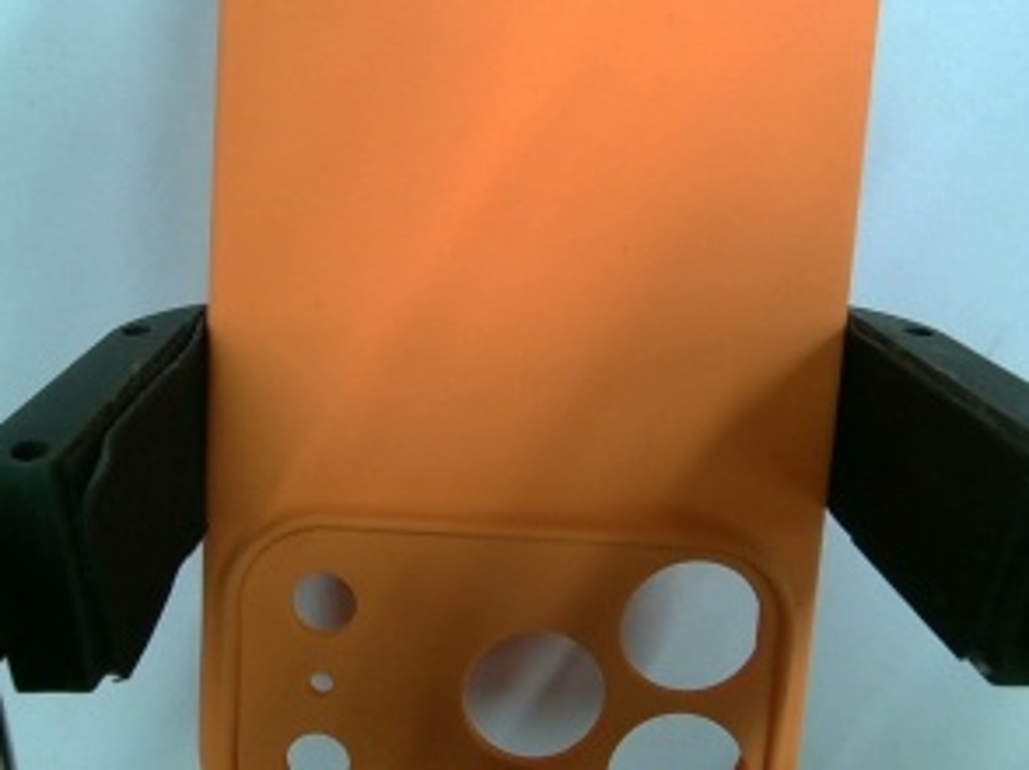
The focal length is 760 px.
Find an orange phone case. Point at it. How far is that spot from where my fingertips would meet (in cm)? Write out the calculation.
Where the fingertips would meet: pixel (538, 393), depth ≈ 11.2 cm
Orange phone case: pixel (544, 120), depth ≈ 8.0 cm
Ahead = object depth − fingertip depth = 8.0 − 11.2 = -3.2 cm
Right of the fingertips ≈ -0.2 cm
Down from the fingertips ≈ -3.1 cm
Straight-line distance = √(ahead² + right² + down²) = √((-3.2)² + (-0.2)² + (-3.1)²) = 4.5 cm
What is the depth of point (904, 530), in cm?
7.7
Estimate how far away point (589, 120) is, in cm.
8.0
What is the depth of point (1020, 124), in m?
0.121
